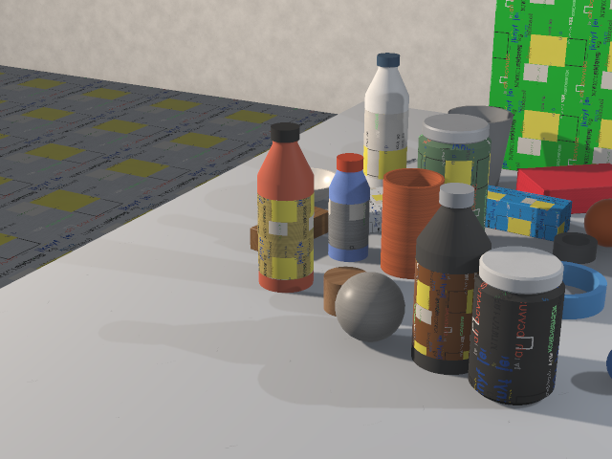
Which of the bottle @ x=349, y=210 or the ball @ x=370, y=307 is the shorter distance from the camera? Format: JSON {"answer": "ball"}
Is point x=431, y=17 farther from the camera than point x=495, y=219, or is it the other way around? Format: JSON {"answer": "point x=431, y=17"}
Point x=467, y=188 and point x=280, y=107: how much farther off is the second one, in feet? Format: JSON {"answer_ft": 10.6}
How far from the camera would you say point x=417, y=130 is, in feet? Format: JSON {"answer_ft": 5.4}
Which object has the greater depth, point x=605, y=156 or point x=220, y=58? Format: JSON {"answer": "point x=220, y=58"}
